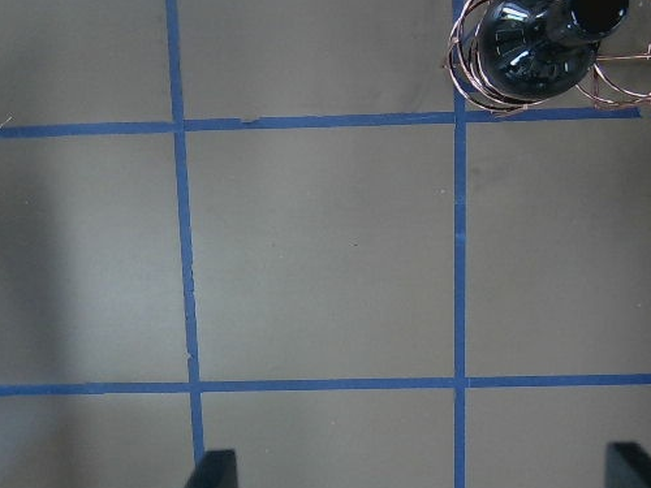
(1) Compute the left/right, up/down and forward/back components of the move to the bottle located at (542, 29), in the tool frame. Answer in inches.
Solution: 3.0 in right, then 6.0 in up, then 6.6 in forward
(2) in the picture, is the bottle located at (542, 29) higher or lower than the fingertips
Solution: higher
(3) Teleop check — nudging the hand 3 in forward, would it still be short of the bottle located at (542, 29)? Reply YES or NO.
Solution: YES
